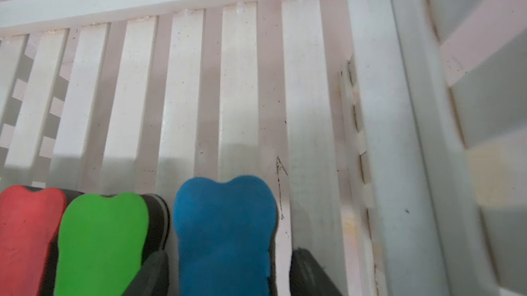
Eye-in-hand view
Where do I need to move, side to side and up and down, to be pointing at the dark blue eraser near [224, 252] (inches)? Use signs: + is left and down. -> [0.0, -0.4]
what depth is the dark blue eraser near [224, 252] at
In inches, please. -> 3.5
